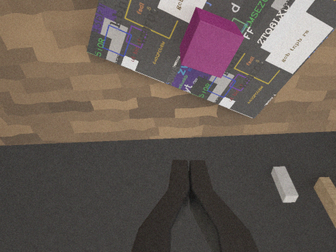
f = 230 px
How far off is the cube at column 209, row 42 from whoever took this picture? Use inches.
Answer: 8.0
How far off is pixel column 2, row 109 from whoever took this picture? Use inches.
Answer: 12.6
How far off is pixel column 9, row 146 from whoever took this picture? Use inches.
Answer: 62.6
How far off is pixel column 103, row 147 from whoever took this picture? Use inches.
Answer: 62.9
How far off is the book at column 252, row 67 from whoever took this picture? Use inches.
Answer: 10.4
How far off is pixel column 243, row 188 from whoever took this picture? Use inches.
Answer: 74.7
